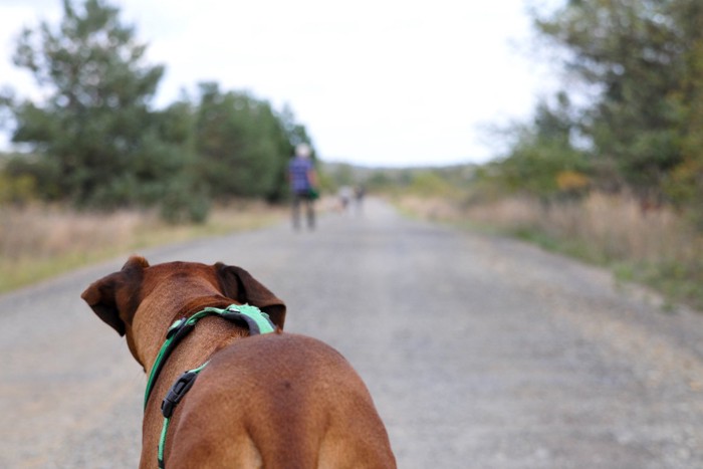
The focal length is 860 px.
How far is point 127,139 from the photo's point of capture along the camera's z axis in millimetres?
25328

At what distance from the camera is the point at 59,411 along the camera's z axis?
5.79m

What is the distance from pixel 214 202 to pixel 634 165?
28488mm

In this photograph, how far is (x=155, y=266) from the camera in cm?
268

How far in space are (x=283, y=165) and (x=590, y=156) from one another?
35113 millimetres

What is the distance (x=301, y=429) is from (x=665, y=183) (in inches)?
506

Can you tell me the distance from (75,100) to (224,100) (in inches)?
736

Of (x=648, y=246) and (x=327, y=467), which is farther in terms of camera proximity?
(x=648, y=246)

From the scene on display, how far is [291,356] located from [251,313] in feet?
1.24

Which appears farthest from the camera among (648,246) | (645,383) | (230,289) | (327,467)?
(648,246)

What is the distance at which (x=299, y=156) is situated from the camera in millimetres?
21953

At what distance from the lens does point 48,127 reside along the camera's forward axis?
22984 millimetres

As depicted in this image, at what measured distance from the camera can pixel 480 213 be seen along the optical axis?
34312 millimetres

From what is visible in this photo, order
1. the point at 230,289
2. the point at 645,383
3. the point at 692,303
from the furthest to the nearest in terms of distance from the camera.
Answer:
the point at 692,303
the point at 645,383
the point at 230,289

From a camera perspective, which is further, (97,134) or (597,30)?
(97,134)

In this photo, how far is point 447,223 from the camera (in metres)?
34.7

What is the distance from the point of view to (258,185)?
45.3 meters

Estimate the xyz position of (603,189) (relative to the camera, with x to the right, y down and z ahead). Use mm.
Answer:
(6030, -1083, 20625)

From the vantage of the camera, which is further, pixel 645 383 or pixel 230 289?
pixel 645 383

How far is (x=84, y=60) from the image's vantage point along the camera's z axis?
24391mm

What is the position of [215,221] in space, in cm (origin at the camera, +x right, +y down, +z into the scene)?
(-493, -47, 3120)

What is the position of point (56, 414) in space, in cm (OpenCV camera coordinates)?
(-196, 119, 571)

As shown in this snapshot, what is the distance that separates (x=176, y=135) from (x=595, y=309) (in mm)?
19437
